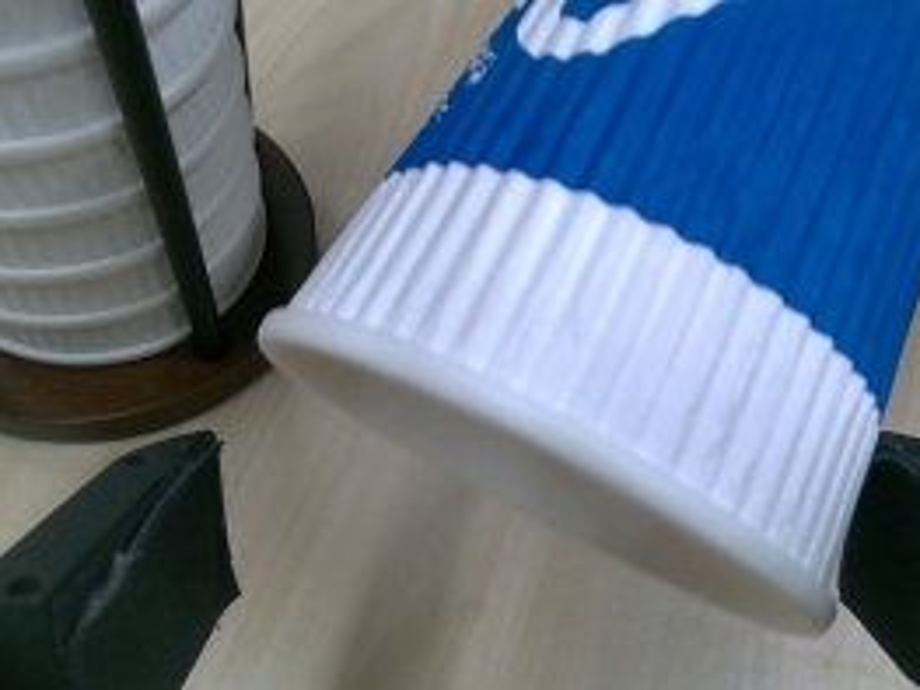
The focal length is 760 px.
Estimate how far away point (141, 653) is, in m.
0.071
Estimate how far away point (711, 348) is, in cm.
6.9
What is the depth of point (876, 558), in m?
0.081
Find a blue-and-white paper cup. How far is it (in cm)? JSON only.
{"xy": [603, 306], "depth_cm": 6.8}
